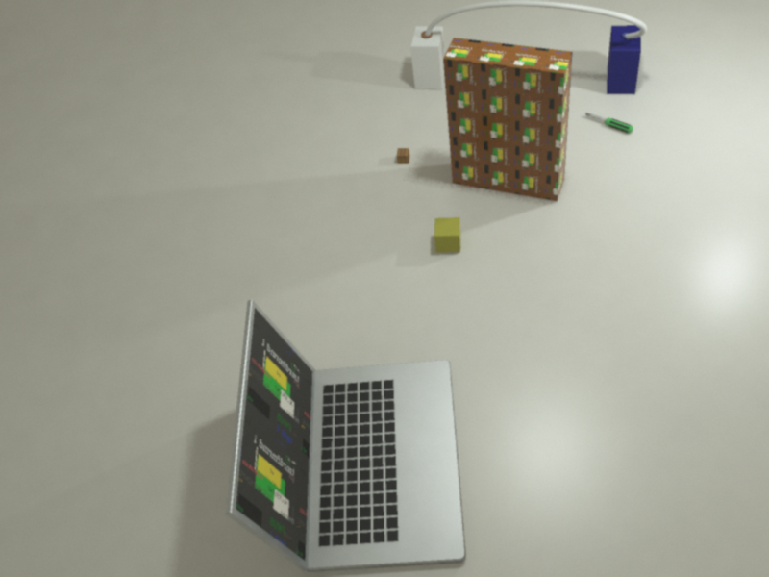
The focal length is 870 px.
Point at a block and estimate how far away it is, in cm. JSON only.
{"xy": [447, 235], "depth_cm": 149.0}
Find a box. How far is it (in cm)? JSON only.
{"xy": [508, 116], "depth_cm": 145.6}
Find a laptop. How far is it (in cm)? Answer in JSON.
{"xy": [344, 458], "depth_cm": 127.8}
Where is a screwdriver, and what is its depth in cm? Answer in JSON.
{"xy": [613, 123], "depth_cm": 166.0}
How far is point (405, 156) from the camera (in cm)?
166.0
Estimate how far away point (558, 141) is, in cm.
145.9
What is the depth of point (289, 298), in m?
1.498
